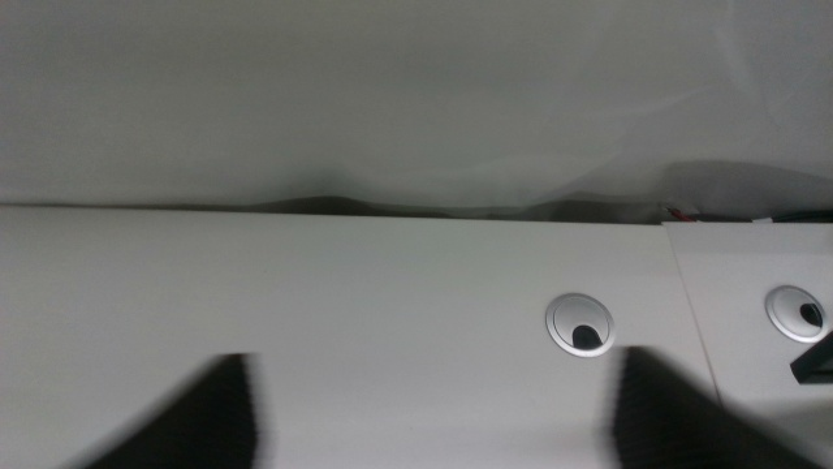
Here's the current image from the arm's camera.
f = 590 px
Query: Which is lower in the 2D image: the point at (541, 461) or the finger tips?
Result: The point at (541, 461)
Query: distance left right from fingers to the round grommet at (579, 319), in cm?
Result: Right 12.6 centimetres
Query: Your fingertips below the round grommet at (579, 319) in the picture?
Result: Yes
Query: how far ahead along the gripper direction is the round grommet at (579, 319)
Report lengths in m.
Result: 0.324 metres
